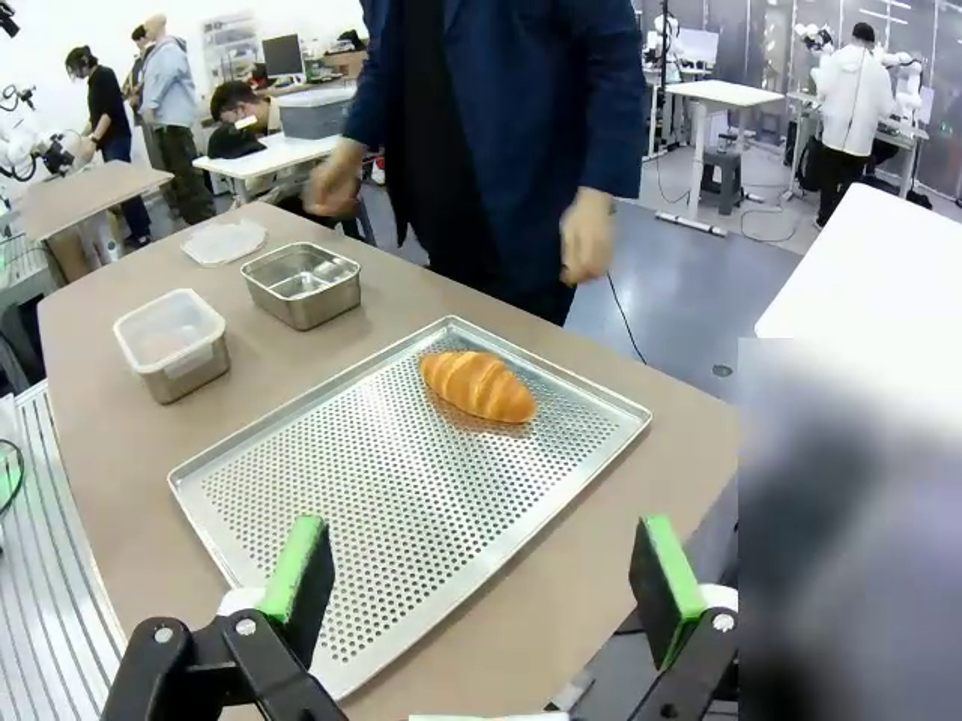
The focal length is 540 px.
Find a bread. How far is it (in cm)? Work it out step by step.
Position in the image: (475, 382)
Edge pixels: (469, 413), (489, 353)
Size in the image = sqrt((489 - 469)^2 + (413 - 353)^2) = 63 px
Physical size: about 6.6 cm
Depth = focal length * physical size / size in the image = 540 * 6.6 / 63 = 56.6 cm
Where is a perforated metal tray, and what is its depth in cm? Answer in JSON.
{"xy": [432, 494], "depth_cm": 47.9}
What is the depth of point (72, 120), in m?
3.049
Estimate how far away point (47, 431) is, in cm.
76.1
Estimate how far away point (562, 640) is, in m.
0.362
